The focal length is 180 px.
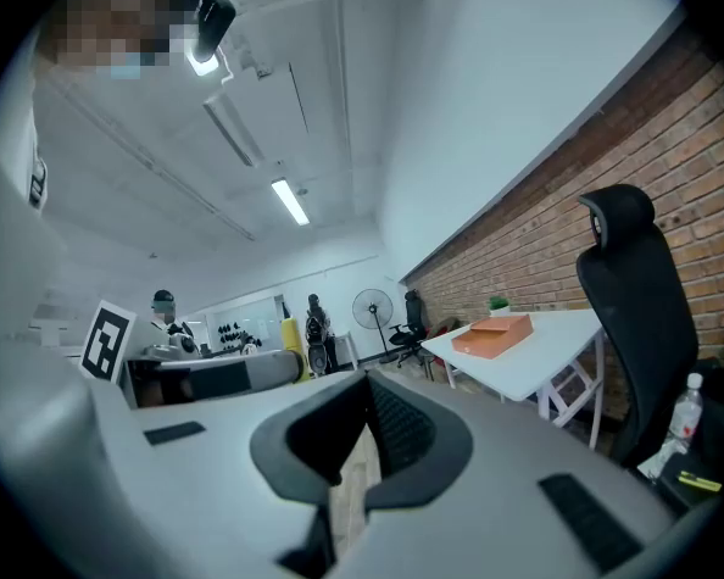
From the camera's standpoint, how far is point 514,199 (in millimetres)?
819

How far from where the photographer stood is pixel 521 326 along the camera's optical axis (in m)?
0.585

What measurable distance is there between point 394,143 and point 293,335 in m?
2.478

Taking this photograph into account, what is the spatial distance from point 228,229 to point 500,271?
4742 millimetres

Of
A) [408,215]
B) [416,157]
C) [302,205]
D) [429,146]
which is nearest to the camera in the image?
[429,146]

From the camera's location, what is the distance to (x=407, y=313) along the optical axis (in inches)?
132.87

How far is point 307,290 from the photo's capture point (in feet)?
13.168

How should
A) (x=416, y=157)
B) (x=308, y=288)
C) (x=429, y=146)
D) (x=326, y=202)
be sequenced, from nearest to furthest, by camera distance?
(x=429, y=146) < (x=416, y=157) < (x=326, y=202) < (x=308, y=288)

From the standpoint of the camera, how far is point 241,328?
4.046 m

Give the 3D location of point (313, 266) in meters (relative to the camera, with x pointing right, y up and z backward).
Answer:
(-1.083, 0.516, -4.045)

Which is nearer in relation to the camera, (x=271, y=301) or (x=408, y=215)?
(x=408, y=215)

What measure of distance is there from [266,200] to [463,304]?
11.550 ft

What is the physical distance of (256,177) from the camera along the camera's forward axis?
7.654 feet

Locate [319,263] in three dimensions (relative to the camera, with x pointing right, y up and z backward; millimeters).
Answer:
(-945, 570, -4047)

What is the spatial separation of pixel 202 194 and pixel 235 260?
2099 millimetres

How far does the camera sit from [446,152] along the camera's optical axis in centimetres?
108.0

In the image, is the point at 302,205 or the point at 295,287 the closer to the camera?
the point at 302,205

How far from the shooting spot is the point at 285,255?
160.17 inches

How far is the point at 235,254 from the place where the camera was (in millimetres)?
4066

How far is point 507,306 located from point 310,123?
2.667 meters

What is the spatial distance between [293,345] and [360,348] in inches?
153.06

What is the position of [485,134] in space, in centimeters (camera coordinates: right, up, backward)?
(67.7, 84.5, -69.7)

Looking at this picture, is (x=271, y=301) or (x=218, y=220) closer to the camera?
(x=218, y=220)
